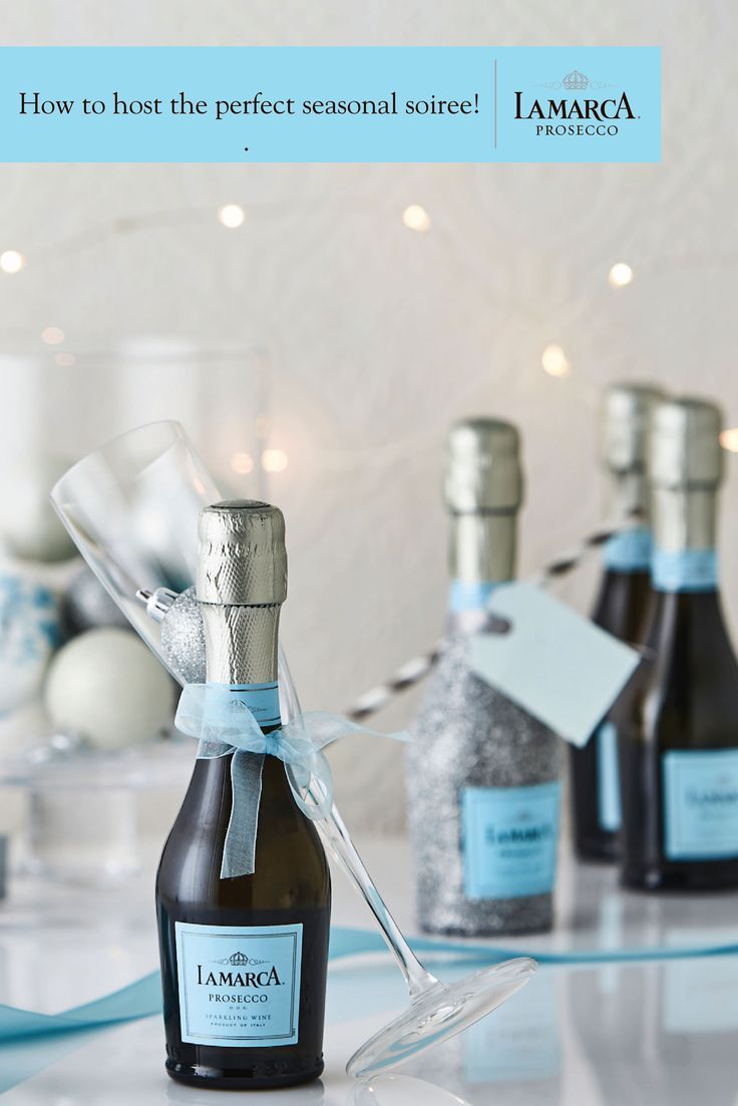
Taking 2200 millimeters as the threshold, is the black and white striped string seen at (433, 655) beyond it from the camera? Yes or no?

no

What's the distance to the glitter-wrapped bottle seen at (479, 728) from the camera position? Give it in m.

about 0.974 meters

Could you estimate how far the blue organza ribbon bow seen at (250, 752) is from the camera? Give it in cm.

about 77.9 centimeters

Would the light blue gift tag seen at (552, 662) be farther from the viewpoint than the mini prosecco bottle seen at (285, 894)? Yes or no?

yes

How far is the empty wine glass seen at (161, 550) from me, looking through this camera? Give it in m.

about 0.829 meters

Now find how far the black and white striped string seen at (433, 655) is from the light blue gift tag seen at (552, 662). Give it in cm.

about 6.9 centimeters

